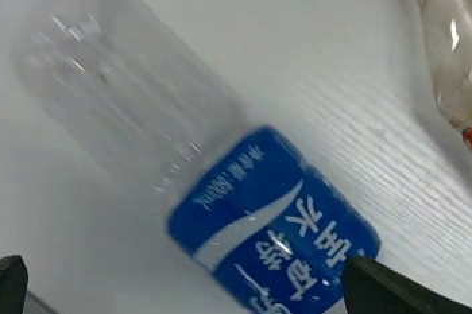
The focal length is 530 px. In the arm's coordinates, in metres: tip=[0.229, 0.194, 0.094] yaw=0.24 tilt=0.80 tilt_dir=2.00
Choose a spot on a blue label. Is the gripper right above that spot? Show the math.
Blue label: at (264, 223)
Spot straight below the gripper: (208, 241)
Gap right in the image ≈ 0.020 m
Gap up in the image ≈ 0.007 m
Image right, in the arm's axes = (cos(yaw), sin(yaw)) = (cos(0.24), sin(0.24)) = (0.971, 0.238)
Image up, in the arm's axes = (-sin(yaw), cos(yaw)) = (-0.238, 0.971)
Move = gap right × image right + gap up × image up = 0.020 × (0.971, 0.238) + 0.007 × (-0.238, 0.971) = (0.018, 0.012) m
Goal = tip + move = (0.229, 0.194) + (0.018, 0.012) = (0.247, 0.206) m
Distance to move = √(0.018² + 0.012²) = 0.022 m
Lined up (within 0.02 m)? 0.022 ≥ 0.02, so no
